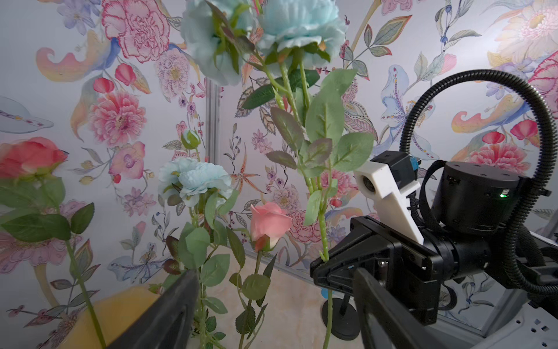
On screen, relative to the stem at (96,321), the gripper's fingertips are higher.
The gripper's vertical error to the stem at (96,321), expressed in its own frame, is 26.4 centimeters down.
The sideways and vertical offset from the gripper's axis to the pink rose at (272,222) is 0.5 centimeters left and 7.8 centimeters down.
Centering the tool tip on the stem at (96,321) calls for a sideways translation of 29.6 centimeters left.
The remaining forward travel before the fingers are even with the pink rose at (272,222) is 13.0 centimeters.
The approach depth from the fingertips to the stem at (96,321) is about 11.9 centimeters.
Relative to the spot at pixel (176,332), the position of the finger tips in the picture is higher.
